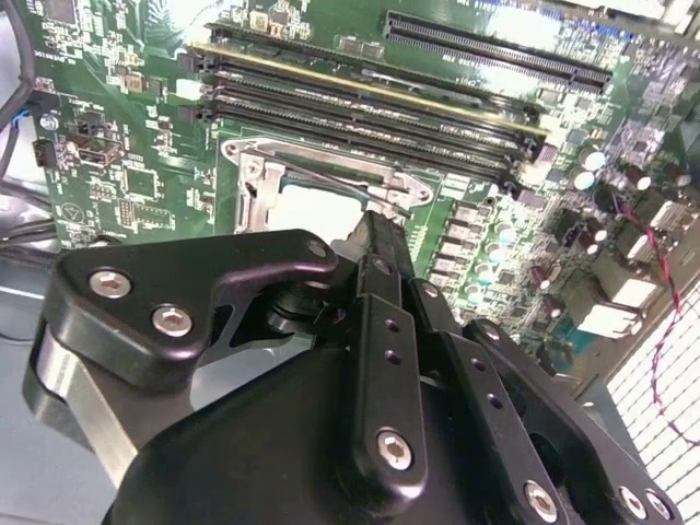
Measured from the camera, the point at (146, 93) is 7.7 in away.
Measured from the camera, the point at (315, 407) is 2.9 in away.
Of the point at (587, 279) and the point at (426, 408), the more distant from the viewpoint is the point at (587, 279).
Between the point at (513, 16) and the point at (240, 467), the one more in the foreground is the point at (240, 467).
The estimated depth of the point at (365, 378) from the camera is 2.9 in.
